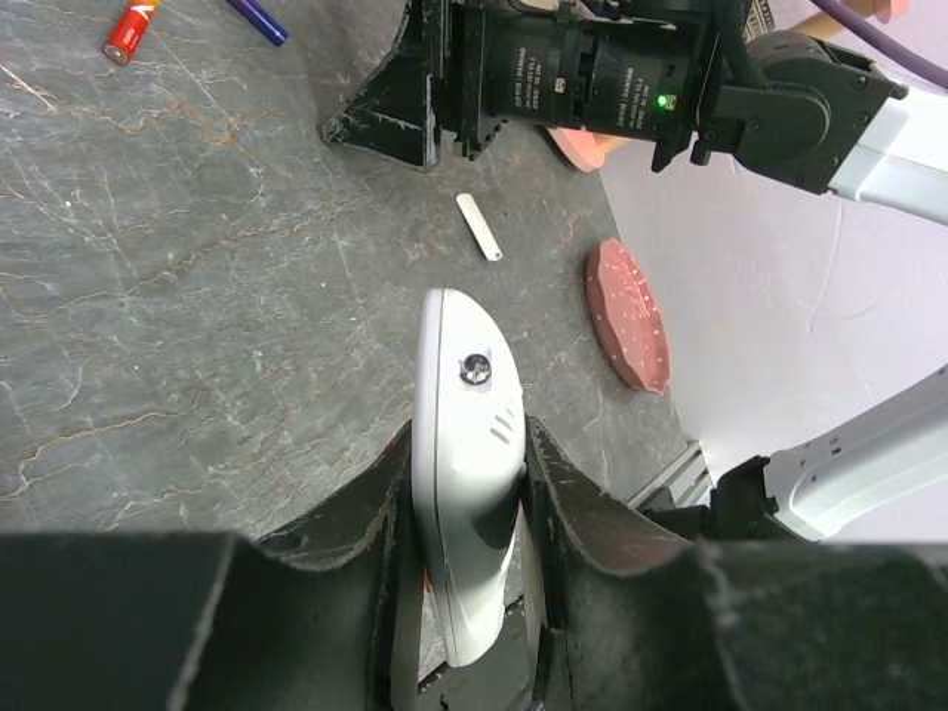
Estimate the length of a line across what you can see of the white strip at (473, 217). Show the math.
Physical span ≈ 6.0 cm
Edge pixels: (462, 195), (496, 259)
Apparent span = sqrt((496 - 462)^2 + (259 - 195)^2) = 72 px
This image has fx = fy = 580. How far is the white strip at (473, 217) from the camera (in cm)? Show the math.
Distance = focal length * physical span / apparent span = 580 * 6.0 / 72 = 48.3 cm
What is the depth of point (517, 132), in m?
0.62
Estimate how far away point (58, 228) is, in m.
0.22
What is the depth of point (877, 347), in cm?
71.5
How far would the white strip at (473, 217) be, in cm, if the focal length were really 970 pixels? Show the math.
Distance = focal length * physical span / apparent span = 970 * 6.0 / 72 = 80.8 cm
